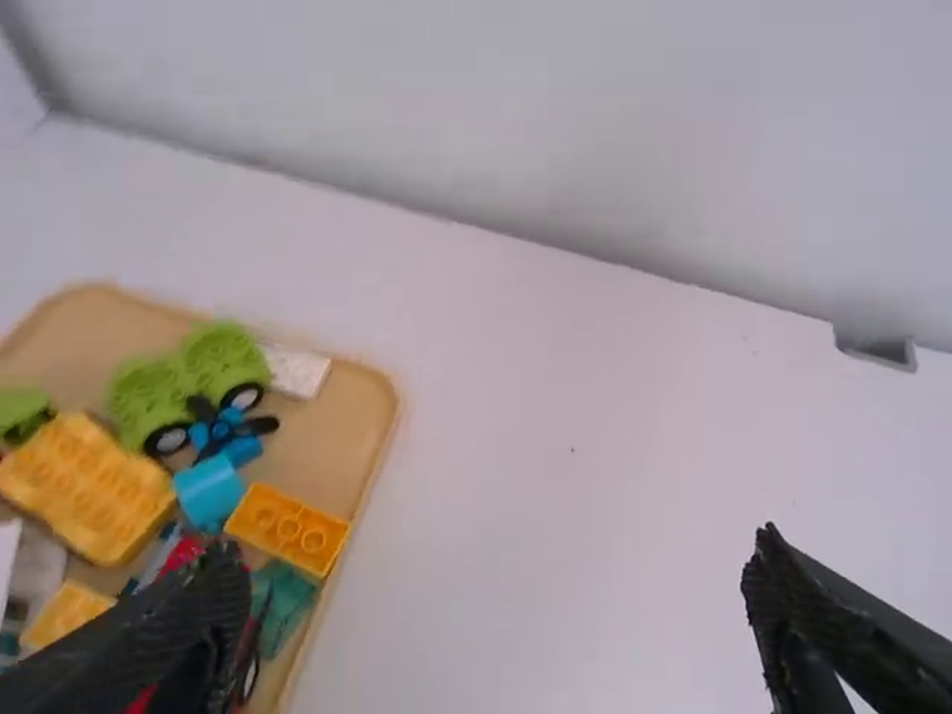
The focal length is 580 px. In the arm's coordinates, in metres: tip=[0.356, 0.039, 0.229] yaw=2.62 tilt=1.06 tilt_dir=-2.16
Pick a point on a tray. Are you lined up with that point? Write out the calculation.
Tray: pixel (338, 438)
Where the gripper would land if it went straight down: (433, 701)
Error right in the picture ≈ -0.070 m
Error up in the picture ≈ 0.150 m
Picture right, in the arm's axes = (cos(yaw), sin(yaw)) = (cos(2.62), sin(2.62)) = (-0.867, 0.498)
Picture up, in the arm's axes = (-sin(yaw), cos(yaw)) = (-0.498, -0.867)
Move = error right × picture right + error up × picture up = -0.070 × (-0.867, 0.498) + 0.150 × (-0.498, -0.867) = (-0.014, -0.165) m
Target = tip + move = (0.356, 0.039) + (-0.014, -0.165) = (0.342, -0.126) m
Distance to move = √((-0.014)² + (-0.165)²) = 0.166 m
Lined up (within 0.02 m)? 0.166 ≥ 0.02, so no
